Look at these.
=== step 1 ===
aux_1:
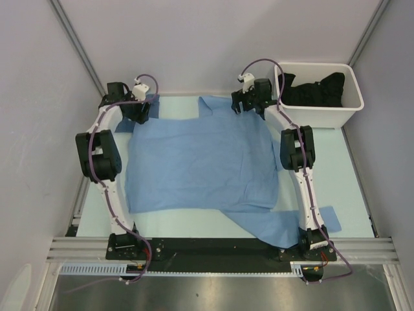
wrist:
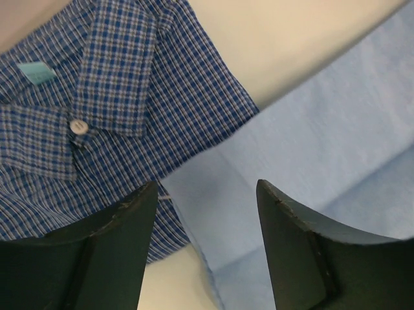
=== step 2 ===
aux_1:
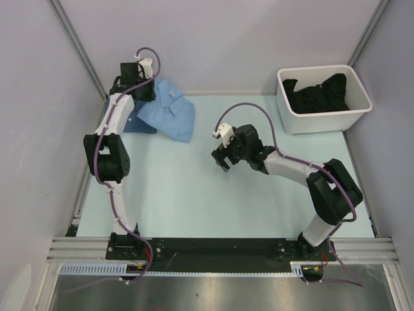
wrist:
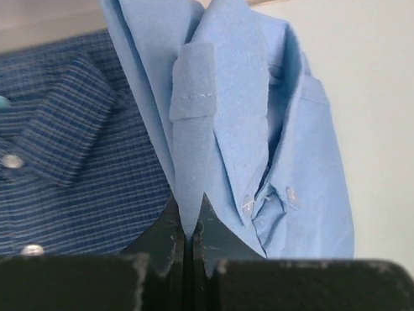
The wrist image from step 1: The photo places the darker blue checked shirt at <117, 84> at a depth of 18.5 cm.
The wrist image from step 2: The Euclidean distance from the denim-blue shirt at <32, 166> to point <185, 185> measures 20.9 cm.
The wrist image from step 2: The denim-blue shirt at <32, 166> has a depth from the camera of 26.4 cm.
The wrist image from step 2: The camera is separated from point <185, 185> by 10.5 cm.
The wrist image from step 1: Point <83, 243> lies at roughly 6.3 cm from the camera.
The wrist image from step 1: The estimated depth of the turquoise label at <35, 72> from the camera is 19.1 cm.
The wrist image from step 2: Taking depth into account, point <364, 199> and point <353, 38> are 16.4 cm apart.
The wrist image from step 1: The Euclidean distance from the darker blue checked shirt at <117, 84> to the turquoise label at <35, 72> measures 6.6 cm.
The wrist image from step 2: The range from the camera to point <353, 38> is 34.2 cm.
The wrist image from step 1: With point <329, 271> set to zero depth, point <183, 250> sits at 17.1 cm.
